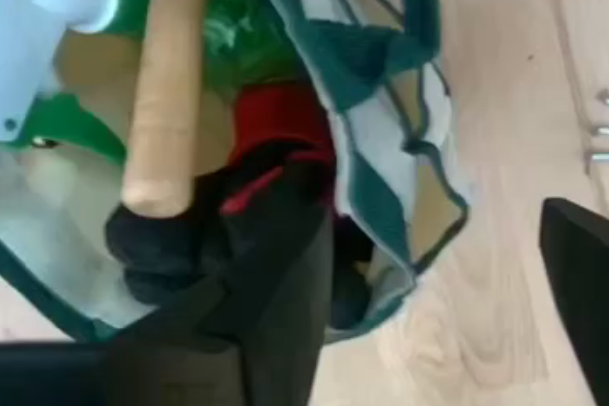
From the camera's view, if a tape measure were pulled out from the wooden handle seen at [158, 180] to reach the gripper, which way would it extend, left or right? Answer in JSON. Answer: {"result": "right"}
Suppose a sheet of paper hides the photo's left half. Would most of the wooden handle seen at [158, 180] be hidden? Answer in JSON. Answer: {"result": "yes"}
